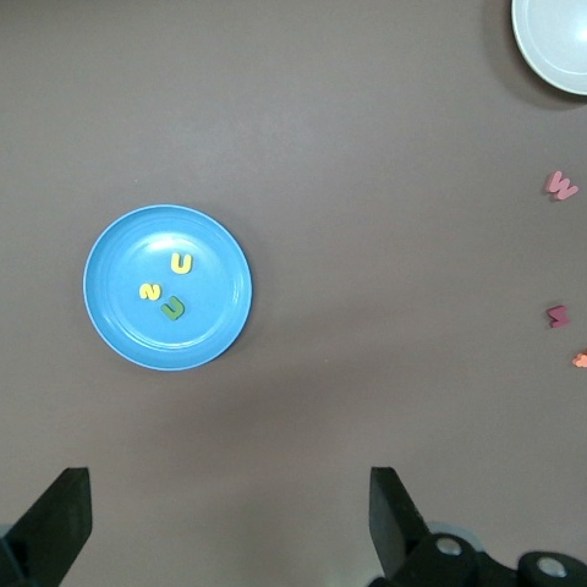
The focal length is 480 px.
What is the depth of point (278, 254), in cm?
57.5
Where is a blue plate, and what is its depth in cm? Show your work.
Location: (119, 317)
Edges: (83, 287), (252, 287)
Apparent span = 252 − 83 = 169 px
Physical span ≈ 19.8 cm
Distance from the camera = focal length × physical span ÷ apparent span = 480 × 19.8 ÷ 169 = 56.2 cm
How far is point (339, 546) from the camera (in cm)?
63.8
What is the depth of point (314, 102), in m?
0.55
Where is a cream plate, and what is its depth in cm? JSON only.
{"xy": [582, 49], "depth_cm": 53.8}
